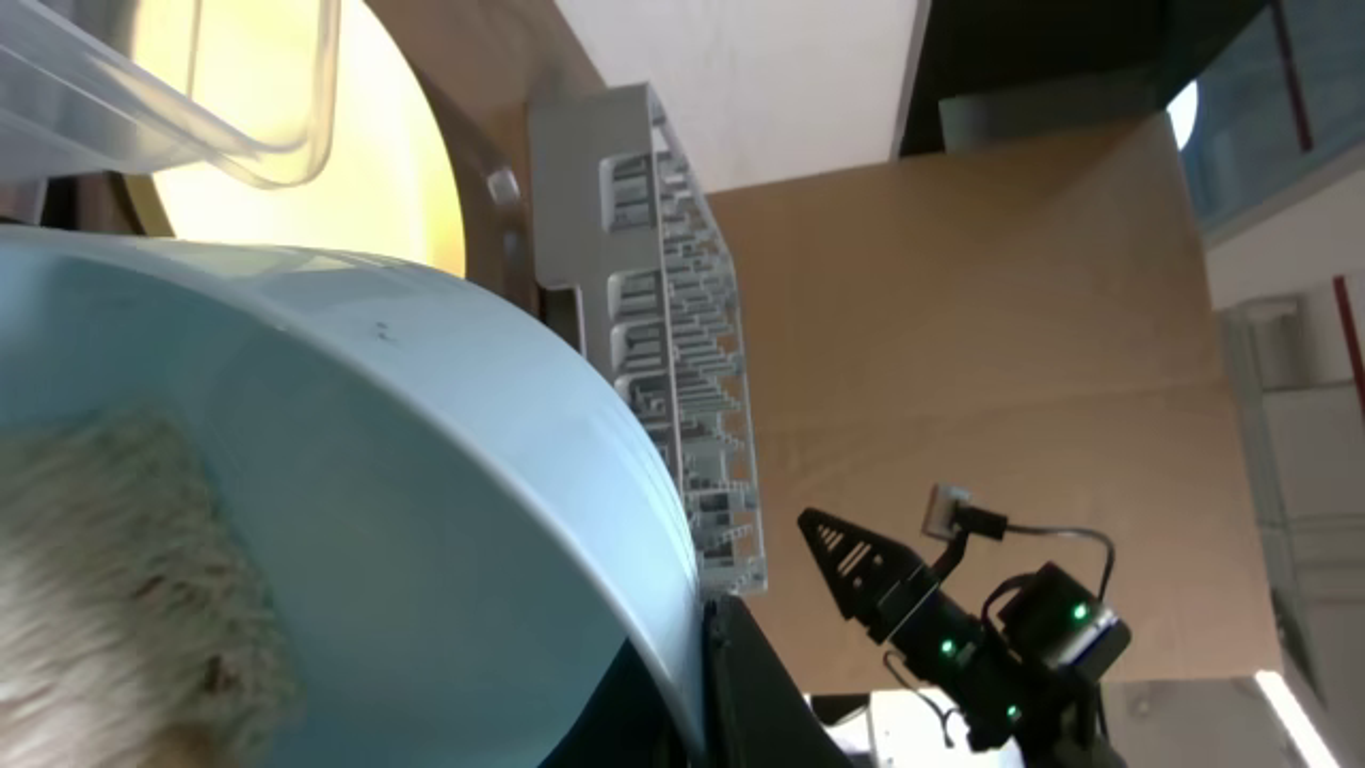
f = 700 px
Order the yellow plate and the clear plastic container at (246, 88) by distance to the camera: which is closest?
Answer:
the clear plastic container
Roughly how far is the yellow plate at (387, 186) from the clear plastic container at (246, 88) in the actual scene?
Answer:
approximately 19.6 cm
